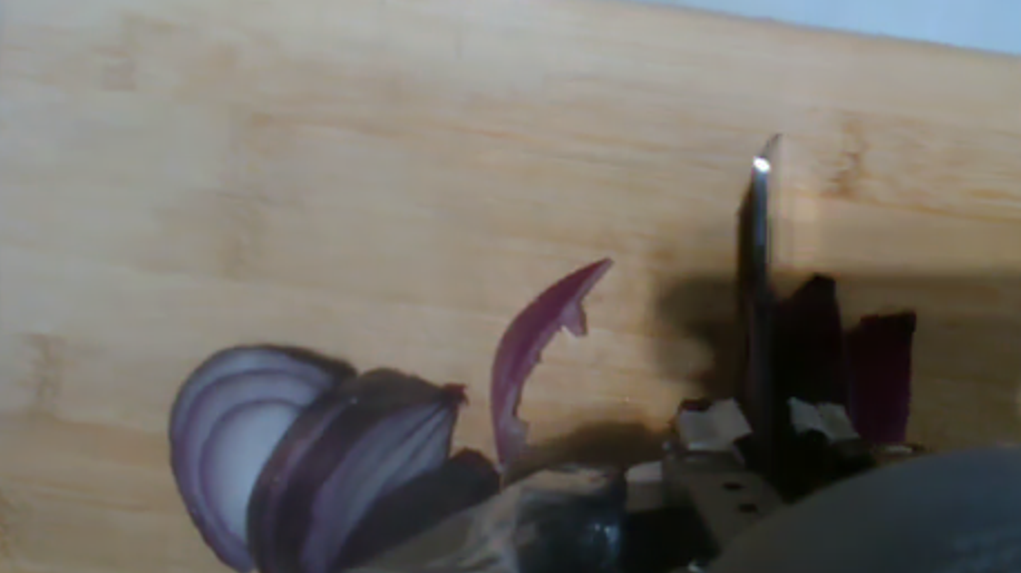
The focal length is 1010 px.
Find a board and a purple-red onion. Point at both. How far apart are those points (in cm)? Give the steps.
Board: pixel (322, 146), depth ~ 24.0 cm
Purple-red onion: pixel (253, 380), depth ~ 23.3 cm
Gap across the image ~ 5.6 cm
Depth gap = 24.0 - 23.3 = 0.7 cm
Straight-line distance = sqrt(gap across the image**2 + depth gap**2) = sqrt(5.6**2 + 0.7**2) = 5.6 cm
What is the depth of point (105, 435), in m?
0.247
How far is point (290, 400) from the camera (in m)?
0.229
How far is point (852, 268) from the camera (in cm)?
24.4
